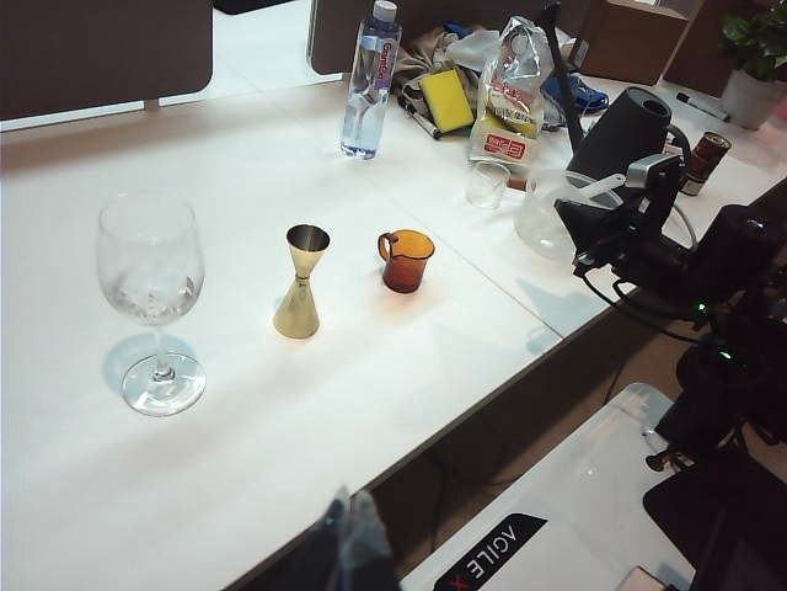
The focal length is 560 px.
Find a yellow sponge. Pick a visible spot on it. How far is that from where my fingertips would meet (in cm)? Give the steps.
Where the fingertips would meet: pixel (349, 521), depth ≈ 9.5 cm
Yellow sponge: pixel (444, 92), depth ≈ 103.3 cm
Ahead = object depth - fingertip depth = 103.3 - 9.5 = 93.8 cm
Right of the fingertips ≈ 8.4 cm
Down from the fingertips ≈ -41.5 cm
Distance = √(ahead² + right² + down²) = √(93.8² + 8.4² + (-41.5)²) = 102.9 cm
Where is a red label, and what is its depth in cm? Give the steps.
Pixel: (496, 144)
Edge pixels: (485, 141), (525, 151)
Size in pixels = √((525 - 485)² + (151 - 141)²) = 41 px
Actual size ≈ 7.0 cm
Depth = focal length · actual size / size in pixels = 560 · 7.0 / 41 = 95.6 cm
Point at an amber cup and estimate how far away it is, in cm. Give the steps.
Pixel: (406, 249)
Edge pixels: (405, 229), (405, 292)
Size in pixels = 292 - 229 = 63 px
Actual size ≈ 8.0 cm
Depth = focal length · actual size / size in pixels = 560 · 8.0 / 63 = 71.1 cm
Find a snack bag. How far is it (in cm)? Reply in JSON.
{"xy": [509, 120], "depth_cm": 98.3}
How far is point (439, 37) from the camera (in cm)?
110.0
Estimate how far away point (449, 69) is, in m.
1.059
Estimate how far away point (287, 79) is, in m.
1.080
